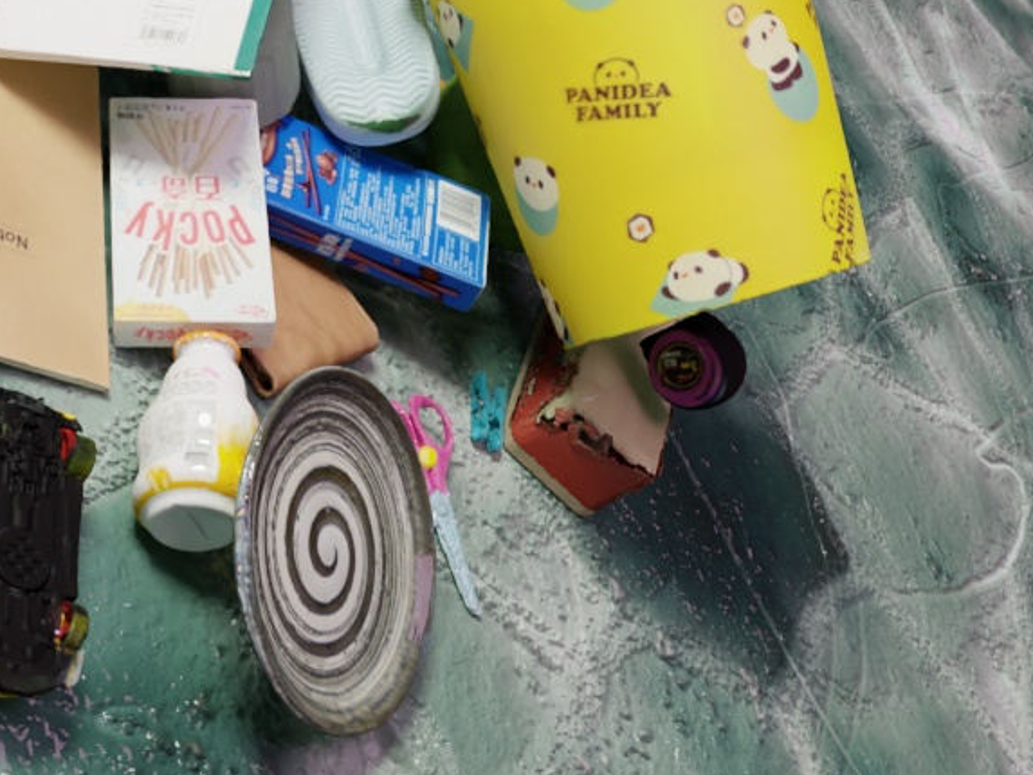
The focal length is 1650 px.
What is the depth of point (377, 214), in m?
0.97
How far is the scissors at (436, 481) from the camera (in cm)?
94.7
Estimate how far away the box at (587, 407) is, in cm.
106.9
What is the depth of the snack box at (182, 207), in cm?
90.1
